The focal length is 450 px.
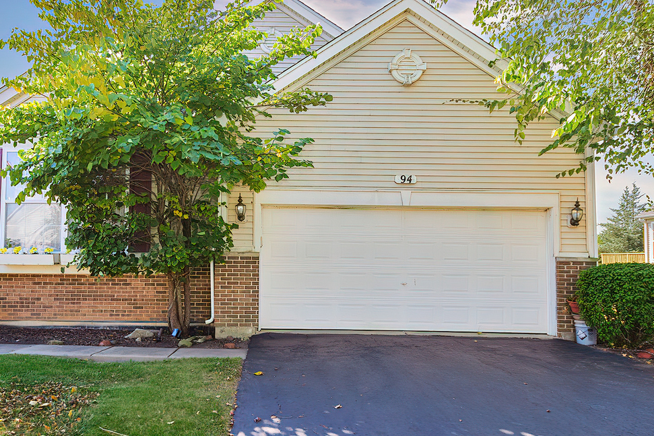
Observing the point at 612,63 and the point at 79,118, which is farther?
the point at 612,63

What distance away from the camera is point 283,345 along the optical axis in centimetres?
689

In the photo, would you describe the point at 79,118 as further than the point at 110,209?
No

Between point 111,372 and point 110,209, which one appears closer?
point 111,372

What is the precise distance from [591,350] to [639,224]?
33488mm

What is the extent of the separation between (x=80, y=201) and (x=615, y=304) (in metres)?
8.16

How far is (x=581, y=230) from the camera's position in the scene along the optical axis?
8.26m

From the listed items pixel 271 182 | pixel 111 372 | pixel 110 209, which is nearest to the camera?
pixel 111 372

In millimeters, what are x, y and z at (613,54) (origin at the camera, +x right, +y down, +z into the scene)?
(3918, -2270, 7003)

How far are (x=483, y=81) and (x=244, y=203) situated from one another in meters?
4.58

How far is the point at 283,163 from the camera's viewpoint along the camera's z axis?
660cm

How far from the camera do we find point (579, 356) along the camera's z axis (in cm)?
707

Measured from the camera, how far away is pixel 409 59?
8117 millimetres

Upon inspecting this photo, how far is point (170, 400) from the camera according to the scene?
424 centimetres

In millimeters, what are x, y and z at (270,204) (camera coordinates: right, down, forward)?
(-1018, -223, 7685)

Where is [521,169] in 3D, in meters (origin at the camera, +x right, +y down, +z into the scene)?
(3.20, -0.80, 8.19)

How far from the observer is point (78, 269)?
6764 millimetres

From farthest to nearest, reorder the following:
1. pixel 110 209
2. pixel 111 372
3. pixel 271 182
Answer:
pixel 271 182, pixel 110 209, pixel 111 372

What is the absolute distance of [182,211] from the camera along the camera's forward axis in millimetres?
6734

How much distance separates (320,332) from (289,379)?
2.38 metres

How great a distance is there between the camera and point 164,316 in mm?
7834

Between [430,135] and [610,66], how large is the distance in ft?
8.40

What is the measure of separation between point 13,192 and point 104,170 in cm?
282
